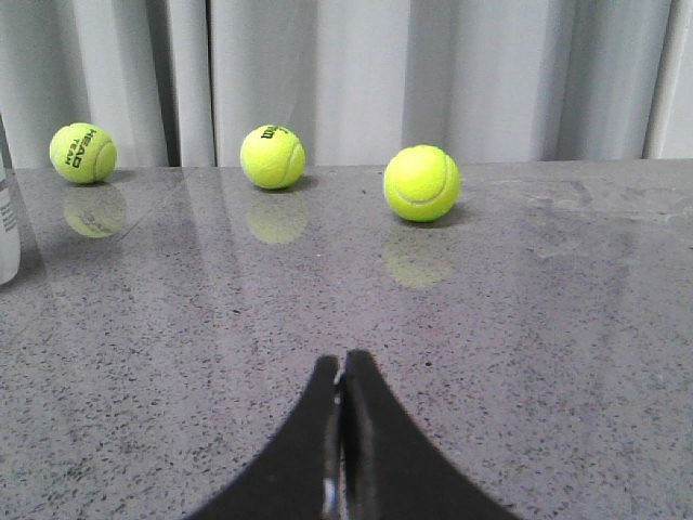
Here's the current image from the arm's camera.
1. At what distance from the camera does the surface at (441, 477) appear? I need it in cm.
7.0
2. Distance from camera to the surface at (100, 235): does it exceed 90 cm?
nope
3. Find the distance between the surface at (546, 55) and the camera. I need it in cm.
61.2
4. I need to know: is the surface at (580, 108) nearer the camera than the surface at (473, 467) is?
nope
5. does the surface at (619, 247) sit further than 20 cm away from the lens
yep
